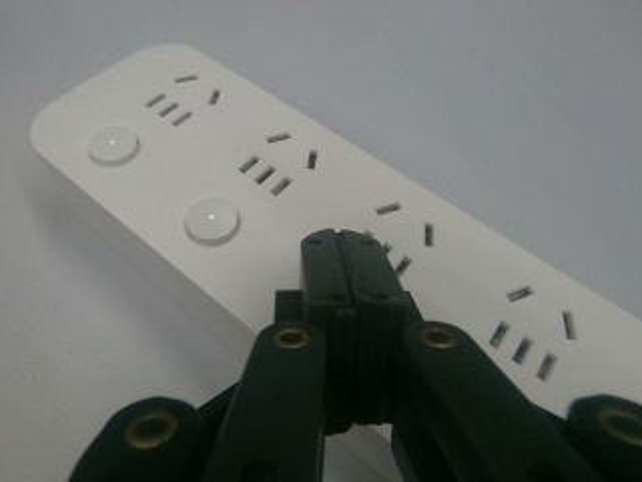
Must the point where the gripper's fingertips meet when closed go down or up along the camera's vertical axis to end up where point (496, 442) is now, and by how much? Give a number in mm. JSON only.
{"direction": "down", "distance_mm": 17}

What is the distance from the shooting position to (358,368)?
0.07 meters

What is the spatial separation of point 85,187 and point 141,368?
56 millimetres

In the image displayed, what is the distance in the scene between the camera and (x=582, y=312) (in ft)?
0.39

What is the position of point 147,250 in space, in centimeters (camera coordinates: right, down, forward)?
(-4.9, 0.3, 12.0)

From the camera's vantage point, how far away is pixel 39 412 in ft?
0.39

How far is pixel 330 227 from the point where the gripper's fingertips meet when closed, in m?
0.01

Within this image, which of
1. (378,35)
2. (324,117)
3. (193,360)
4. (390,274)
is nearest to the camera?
(390,274)

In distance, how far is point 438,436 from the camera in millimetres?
59

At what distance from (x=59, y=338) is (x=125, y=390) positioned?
0.092 feet

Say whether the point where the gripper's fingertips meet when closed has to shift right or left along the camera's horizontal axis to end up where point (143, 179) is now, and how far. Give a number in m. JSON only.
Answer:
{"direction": "left", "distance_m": 0.053}

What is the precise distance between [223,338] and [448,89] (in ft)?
0.51

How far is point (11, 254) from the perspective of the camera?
14.2cm

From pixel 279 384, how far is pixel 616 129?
215 millimetres

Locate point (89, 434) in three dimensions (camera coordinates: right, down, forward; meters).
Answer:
(-0.065, 0.054, 0.117)

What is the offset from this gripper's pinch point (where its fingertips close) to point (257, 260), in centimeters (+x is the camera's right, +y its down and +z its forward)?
(-1.7, -0.1, 0.4)

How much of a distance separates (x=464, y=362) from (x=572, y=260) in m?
0.13

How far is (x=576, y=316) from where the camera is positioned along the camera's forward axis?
11.8 centimetres

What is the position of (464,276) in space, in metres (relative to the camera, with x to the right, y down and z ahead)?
(0.038, 0.009, 0.120)

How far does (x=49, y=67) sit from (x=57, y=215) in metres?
0.09

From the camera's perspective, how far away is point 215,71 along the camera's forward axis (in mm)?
153

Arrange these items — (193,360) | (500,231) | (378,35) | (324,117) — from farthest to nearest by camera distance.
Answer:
(378,35)
(324,117)
(500,231)
(193,360)

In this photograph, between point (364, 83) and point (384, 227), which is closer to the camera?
point (384, 227)

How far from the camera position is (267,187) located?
128 millimetres

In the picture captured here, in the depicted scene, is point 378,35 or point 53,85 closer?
point 53,85

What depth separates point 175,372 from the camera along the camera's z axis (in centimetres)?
12.9

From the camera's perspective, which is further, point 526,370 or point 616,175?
point 616,175
